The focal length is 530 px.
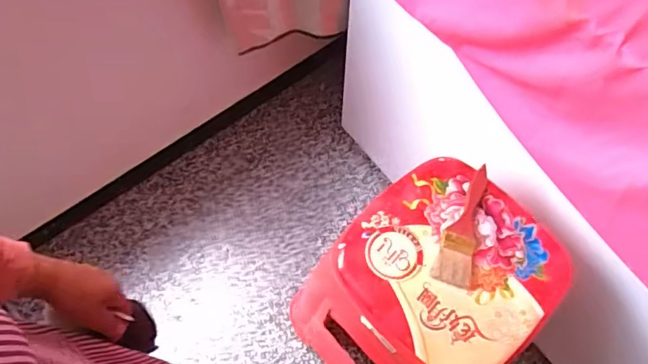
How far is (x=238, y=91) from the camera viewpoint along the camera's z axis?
1.36 metres

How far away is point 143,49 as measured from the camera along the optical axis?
1068mm

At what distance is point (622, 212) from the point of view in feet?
2.32

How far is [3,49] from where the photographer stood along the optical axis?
98.8cm

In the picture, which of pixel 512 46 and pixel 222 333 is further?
pixel 222 333

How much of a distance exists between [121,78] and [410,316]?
2.599ft

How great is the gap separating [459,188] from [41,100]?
0.88 meters

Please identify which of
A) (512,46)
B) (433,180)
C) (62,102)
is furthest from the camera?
(62,102)

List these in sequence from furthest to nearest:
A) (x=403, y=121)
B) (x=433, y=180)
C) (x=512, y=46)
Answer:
1. (x=403, y=121)
2. (x=433, y=180)
3. (x=512, y=46)

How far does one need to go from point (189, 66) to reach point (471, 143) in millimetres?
719

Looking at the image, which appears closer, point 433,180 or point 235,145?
point 433,180

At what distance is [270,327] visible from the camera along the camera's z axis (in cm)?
127.4

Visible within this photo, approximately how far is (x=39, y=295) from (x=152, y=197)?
93.6 centimetres

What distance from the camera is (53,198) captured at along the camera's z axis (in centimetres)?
129.3

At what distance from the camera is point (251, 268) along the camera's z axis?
134.4cm

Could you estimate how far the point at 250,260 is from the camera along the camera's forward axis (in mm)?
1352

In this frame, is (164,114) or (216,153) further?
(216,153)

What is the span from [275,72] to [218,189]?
0.35 meters

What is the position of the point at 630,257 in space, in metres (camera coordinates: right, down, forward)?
(0.433, 0.107, 0.746)

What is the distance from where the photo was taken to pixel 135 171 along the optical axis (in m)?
1.38

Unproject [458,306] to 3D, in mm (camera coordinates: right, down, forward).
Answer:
(187, 172, 733)

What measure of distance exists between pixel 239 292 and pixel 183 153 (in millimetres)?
415

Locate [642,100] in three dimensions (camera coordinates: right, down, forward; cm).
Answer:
(35.5, -9.0, 58.7)
